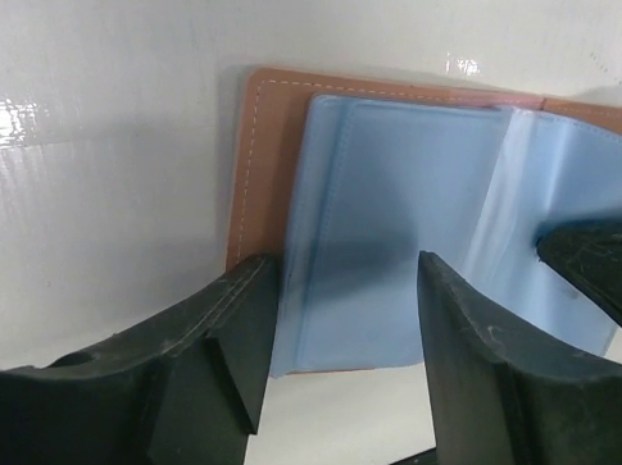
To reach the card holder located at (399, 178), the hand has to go right.
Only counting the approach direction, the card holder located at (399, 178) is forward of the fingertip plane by 0.020 m.
